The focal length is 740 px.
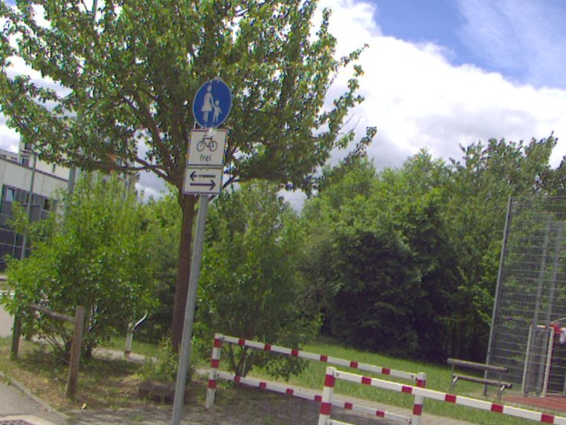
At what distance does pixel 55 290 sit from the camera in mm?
10529

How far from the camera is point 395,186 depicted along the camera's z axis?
3683cm

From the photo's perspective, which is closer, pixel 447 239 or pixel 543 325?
pixel 543 325

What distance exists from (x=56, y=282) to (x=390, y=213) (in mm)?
21172

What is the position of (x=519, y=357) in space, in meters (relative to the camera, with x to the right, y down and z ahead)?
(8.15, 4.73, 24.59)

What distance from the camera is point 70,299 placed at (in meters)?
10.6

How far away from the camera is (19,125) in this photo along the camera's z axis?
368 inches

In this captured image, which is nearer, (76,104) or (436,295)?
(76,104)

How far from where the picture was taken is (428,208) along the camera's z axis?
95.0ft

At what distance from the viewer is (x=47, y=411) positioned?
779cm

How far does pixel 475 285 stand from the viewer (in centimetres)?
2702

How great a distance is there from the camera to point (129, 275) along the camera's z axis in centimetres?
1106

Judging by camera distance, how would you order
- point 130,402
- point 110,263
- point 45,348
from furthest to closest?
1. point 45,348
2. point 110,263
3. point 130,402

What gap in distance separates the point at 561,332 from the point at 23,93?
17.6 m

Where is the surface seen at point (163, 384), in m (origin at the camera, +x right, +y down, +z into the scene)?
(-1.49, 2.07, 9.18)

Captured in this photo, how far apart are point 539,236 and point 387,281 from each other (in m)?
5.99

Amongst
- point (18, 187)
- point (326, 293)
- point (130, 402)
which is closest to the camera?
point (130, 402)

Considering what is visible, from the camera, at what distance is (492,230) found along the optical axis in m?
30.2

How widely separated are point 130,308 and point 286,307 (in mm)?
2398

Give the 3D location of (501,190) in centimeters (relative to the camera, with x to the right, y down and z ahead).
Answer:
(911, -87, 3051)

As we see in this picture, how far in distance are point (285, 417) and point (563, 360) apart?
1736cm

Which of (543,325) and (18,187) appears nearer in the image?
(543,325)

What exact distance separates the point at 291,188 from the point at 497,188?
73.0 ft
